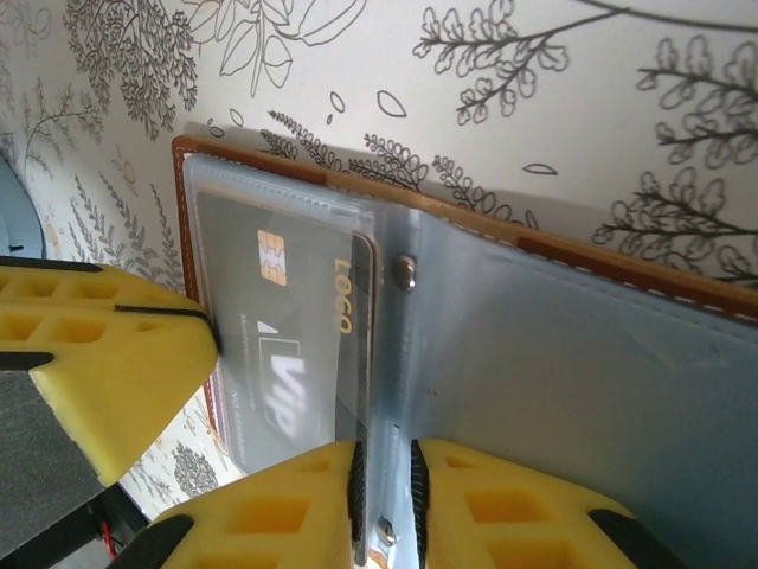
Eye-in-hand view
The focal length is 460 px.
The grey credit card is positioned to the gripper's left.
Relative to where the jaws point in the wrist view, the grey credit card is 3.1 centimetres up.
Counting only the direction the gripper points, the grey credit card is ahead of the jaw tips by 2.0 centimetres.
